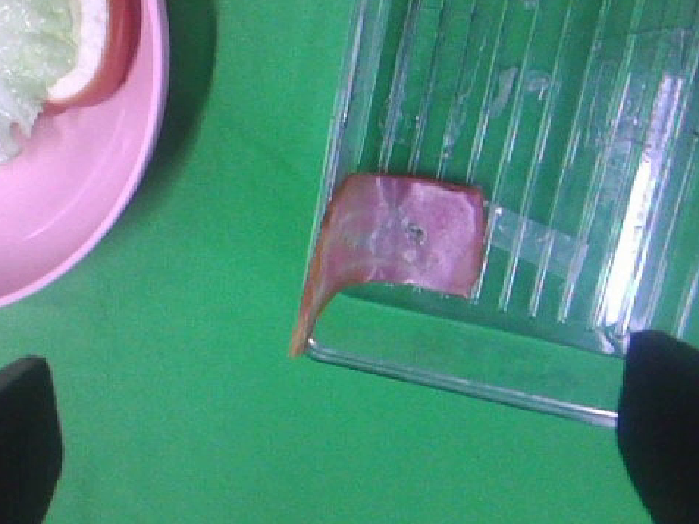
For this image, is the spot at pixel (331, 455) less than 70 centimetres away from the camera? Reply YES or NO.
YES.
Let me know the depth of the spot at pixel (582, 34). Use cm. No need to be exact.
I'd say 26 centimetres.
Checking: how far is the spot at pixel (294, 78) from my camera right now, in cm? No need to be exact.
I'd estimate 27 centimetres.
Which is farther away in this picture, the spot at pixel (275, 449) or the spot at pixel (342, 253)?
the spot at pixel (275, 449)
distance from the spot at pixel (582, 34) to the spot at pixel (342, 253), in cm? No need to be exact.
~12 centimetres
